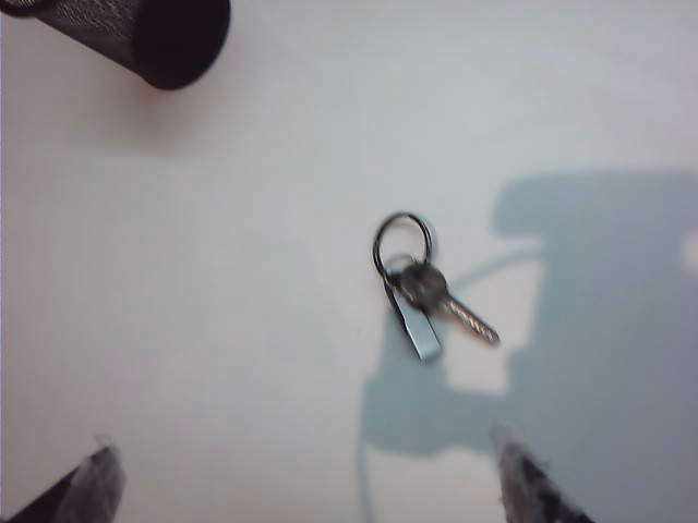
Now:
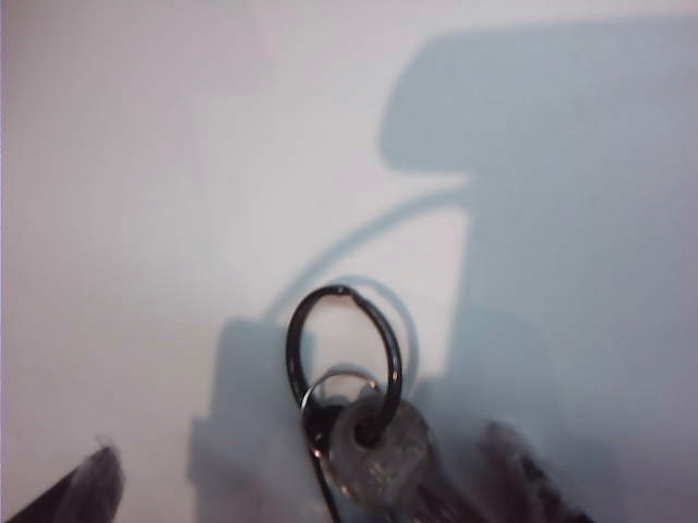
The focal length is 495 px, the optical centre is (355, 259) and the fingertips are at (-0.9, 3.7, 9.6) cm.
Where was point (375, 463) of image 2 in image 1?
[421, 286]
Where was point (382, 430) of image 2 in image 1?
[422, 274]
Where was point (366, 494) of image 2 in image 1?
[418, 298]
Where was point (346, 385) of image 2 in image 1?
[401, 263]
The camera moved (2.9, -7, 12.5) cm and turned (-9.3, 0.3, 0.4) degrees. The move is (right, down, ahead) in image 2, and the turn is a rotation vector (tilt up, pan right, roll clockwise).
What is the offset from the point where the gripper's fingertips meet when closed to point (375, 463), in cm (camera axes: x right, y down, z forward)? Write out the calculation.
Match in image 1: (421, 286)
Lens distortion: small
With the camera's turn undone = (421, 286) rotated by (9.3, -0.3, -0.4) degrees = (419, 205)
Disparity in y = 205 - 463 = -258 px
Pixels from centre = 205 - 259 = -54 px
Depth = (focal length * move down - pixels from centre * move ahead) / disparity = (495 * (-7) - (-54) * 12.5) / (-258) = (-3465 - (-675)) / (-258) = -2790 / (-258) = 10.8 cm
Right of the camera = (x - centre x) * depth / focal length = (375 - 355) * 10.8 / 495 = 0.4 cm
Down from the camera = (y - centre y) * depth / focal length = (463 - 259) * 10.8 / 495 = 4.5 cm
Offset = (right, down, depth) - fingertips = (0.4, 4.5, 10.8) - (-0.9, 3.7, 9.6) = (1.3, 0.8, 1.2) cm
Is that point where the fingertips would close? maybe
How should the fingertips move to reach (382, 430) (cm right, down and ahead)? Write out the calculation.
Match in image 1: (422, 274)
Lens distortion: small
With the camera's turn undone = (422, 274) rotated by (9.3, -0.3, -0.4) degrees = (420, 193)
Disparity in y = 193 - 430 = -237 px
Pixels from centre = 193 - 259 = -66 px
Depth = (focal length * move down - pixels from centre * move ahead) / disparity = (495 * (-7) - (-66) * 12.5) / (-237) = (-3465 - (-825)) / (-237) = -2640 / (-237) = 11.1 cm
Right of the camera = (x - centre x) * depth / focal length = (382 - 355) * 11.1 / 495 = 0.6 cm
Down from the camera = (y - centre y) * depth / focal length = (430 - 259) * 11.1 / 495 = 3.8 cm
Offset = (right, down, depth) - fingertips = (0.6, 3.8, 11.1) - (-0.9, 3.7, 9.6) = (1.5, 0.1, 1.5) cm
Is that point where the fingertips would close? maybe
